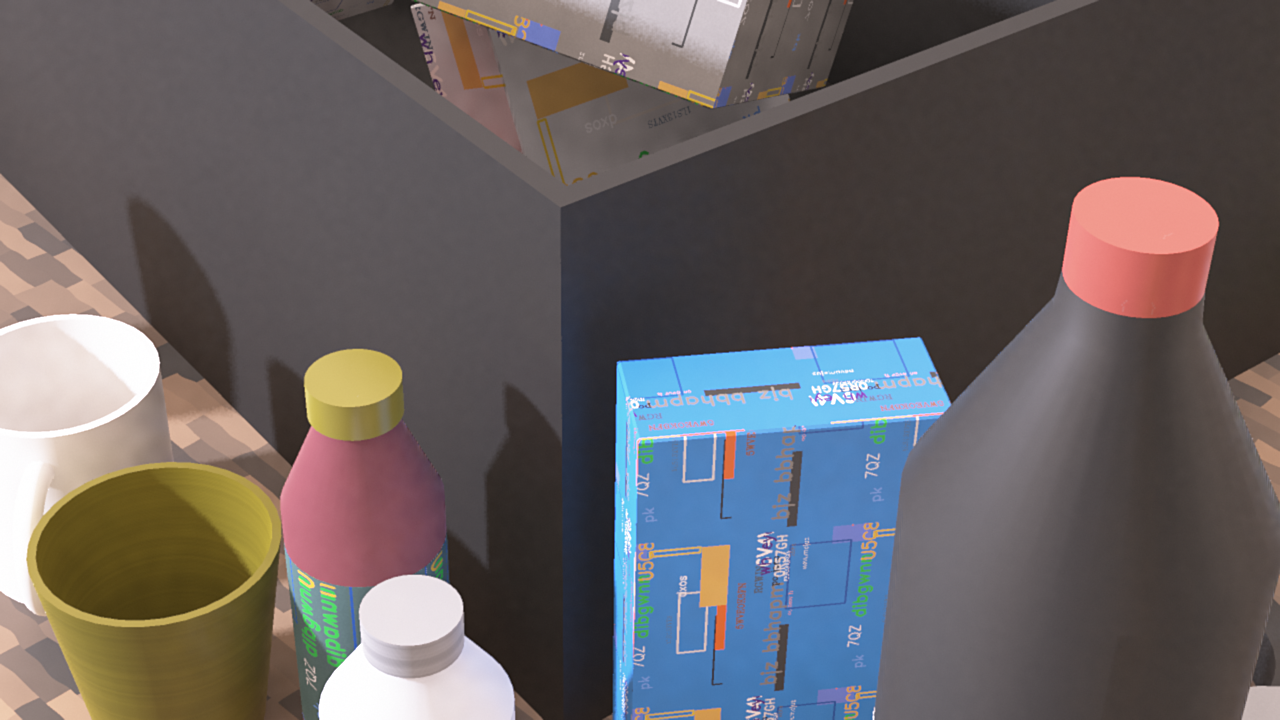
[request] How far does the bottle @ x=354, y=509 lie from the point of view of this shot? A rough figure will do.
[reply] 652 mm
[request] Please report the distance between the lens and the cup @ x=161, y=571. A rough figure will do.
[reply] 746 mm
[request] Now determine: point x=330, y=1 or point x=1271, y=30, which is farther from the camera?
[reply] Point x=330, y=1
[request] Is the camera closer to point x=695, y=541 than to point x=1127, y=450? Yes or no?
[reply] No
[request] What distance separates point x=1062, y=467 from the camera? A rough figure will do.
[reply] 449 mm
